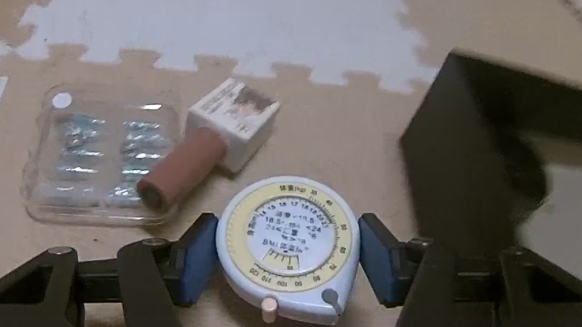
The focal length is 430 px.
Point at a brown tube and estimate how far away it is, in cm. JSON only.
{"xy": [195, 156], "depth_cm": 17.4}
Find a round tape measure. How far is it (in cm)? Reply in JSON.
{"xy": [288, 236], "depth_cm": 14.3}
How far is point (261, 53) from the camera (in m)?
0.27
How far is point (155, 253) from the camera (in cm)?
10.4
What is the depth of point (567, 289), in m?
0.07
